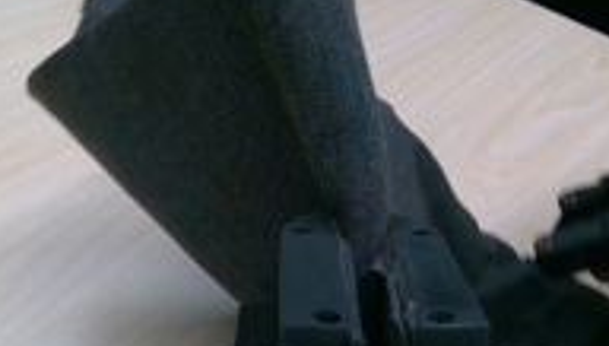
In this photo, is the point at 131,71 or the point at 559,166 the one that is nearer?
the point at 131,71

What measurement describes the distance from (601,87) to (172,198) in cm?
37.2

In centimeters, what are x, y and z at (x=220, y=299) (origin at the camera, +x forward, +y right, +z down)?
(28.8, -3.6, 5.4)

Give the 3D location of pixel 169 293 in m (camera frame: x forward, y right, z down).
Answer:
(0.288, -0.057, 0.051)

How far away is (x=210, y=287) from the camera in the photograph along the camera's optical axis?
0.959ft

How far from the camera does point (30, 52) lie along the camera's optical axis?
16.30 inches

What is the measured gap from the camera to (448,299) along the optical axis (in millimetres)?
84

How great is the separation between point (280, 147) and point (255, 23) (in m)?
0.03

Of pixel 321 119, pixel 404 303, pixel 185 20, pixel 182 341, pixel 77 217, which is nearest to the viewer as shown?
pixel 404 303

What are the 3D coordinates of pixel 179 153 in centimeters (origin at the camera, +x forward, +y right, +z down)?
(17.6, -3.2, -0.5)

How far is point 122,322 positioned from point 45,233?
6.2cm

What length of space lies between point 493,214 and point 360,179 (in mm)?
253

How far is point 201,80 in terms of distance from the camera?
0.523 feet

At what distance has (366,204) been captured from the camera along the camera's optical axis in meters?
0.12

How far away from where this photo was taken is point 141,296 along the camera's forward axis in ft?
0.93

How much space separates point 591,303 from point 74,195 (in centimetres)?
24.4

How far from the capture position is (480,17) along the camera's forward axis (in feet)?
1.72

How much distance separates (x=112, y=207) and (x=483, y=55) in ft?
0.92

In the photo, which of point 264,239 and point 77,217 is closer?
point 264,239

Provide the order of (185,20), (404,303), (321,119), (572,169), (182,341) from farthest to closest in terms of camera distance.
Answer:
(572,169) → (182,341) → (185,20) → (321,119) → (404,303)

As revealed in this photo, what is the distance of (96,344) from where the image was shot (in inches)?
10.40

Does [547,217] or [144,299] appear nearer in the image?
[144,299]

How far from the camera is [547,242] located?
0.876ft
